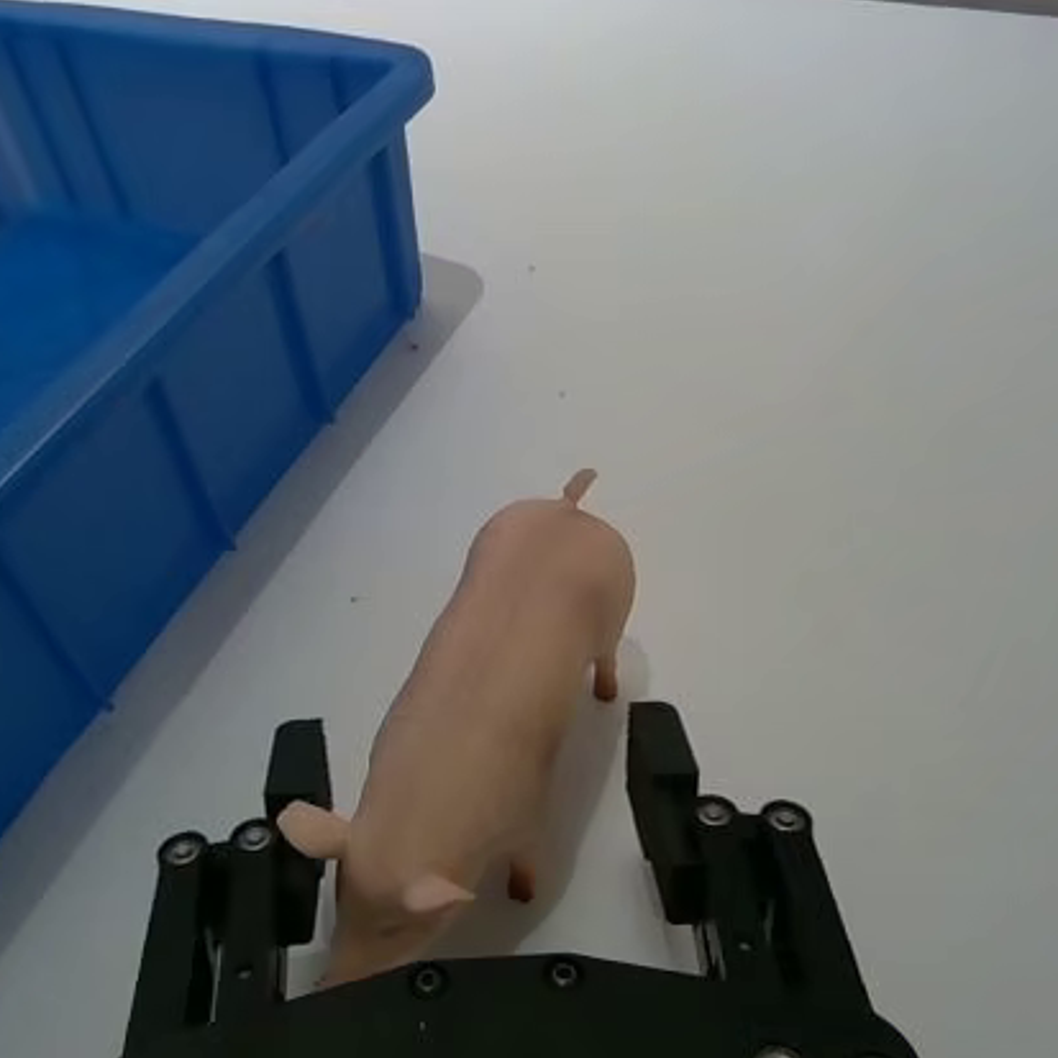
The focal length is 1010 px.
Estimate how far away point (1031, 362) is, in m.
0.261
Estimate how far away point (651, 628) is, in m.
0.220
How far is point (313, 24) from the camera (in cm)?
44.6
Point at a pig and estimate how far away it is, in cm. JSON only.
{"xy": [462, 759], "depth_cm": 15.2}
